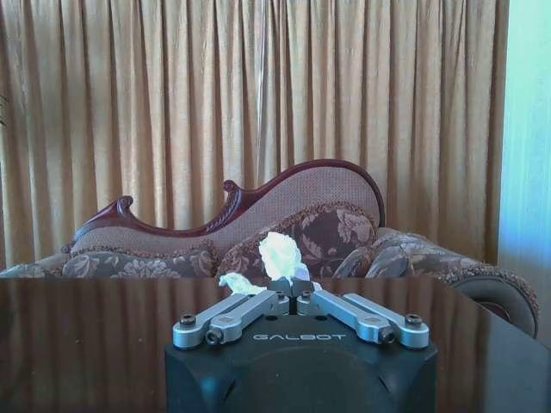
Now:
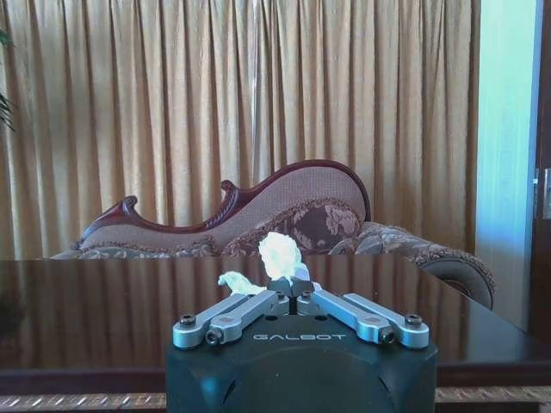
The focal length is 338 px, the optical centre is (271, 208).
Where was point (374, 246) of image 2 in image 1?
[398, 260]
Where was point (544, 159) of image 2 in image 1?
out of view
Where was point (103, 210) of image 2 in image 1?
[98, 210]
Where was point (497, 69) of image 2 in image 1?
[528, 61]
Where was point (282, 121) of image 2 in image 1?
[290, 118]
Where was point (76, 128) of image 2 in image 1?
[71, 123]
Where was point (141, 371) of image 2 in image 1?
out of view
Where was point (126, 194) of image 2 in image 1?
[123, 193]
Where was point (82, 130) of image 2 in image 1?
[77, 125]
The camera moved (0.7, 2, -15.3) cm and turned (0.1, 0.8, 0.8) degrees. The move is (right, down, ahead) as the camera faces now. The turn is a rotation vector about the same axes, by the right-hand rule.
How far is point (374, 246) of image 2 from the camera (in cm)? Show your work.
In image 1: (398, 260)
Lens distortion: small
With the camera's turn undone = (398, 260) rotated by (-0.1, -0.8, -0.8) degrees = (393, 259)
Disparity in x = 393 - 374 = 19 px
Pixels from centre = 393 - 271 = 122 px
Depth = (focal length × move right - pixels from centre × move ahead) / disparity = (338 × 0.7 - 122 × (-15.3)) / 19 = (236.6 - (-1866.6)) / 19 = 2103.2 / 19 = 110.7 cm
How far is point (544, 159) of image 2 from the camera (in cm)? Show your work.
In image 1: out of view, so can't triangulate
Depth ≈ 155.0 cm
